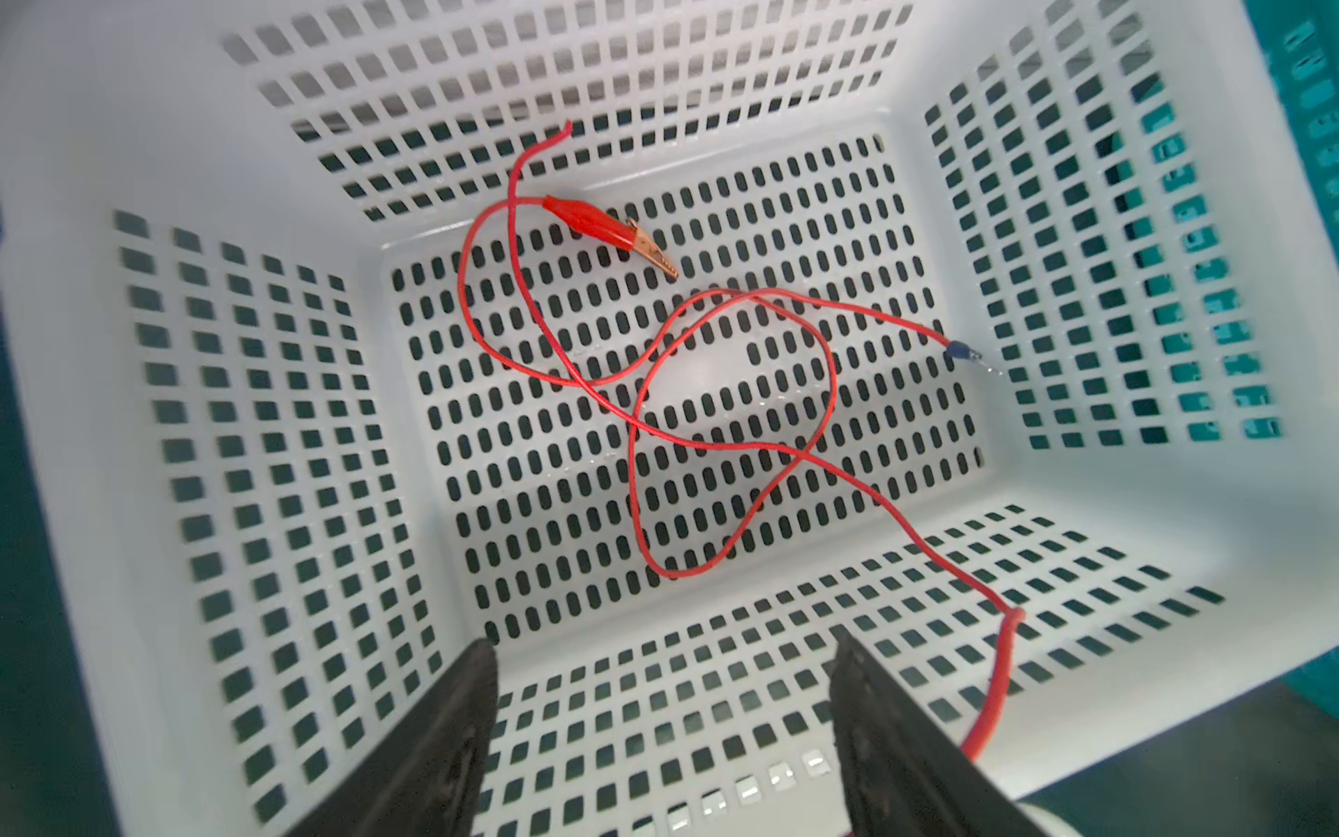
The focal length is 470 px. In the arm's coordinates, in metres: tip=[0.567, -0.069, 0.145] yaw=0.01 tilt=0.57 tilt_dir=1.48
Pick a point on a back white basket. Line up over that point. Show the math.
Back white basket: at (323, 501)
Going straight down, the gripper lands at: (638, 550)
Error right in the image ≈ -0.114 m
Error up in the image ≈ 0.026 m
Image right, in the arm's axes = (cos(yaw), sin(yaw)) = (cos(0.01), sin(0.01)) = (1.000, 0.010)
Image up, in the arm's axes = (-sin(yaw), cos(yaw)) = (-0.010, 1.000)
Move = error right × image right + error up × image up = -0.114 × (1.000, 0.010) + 0.026 × (-0.010, 1.000) = (-0.114, 0.025) m
Target = tip + move = (0.567, -0.069) + (-0.114, 0.025) = (0.453, -0.044) m
Length of the move = √((-0.114)² + 0.025²) = 0.117 m
Already lined up (within 0.02 m)? 0.117 ≥ 0.02, so no
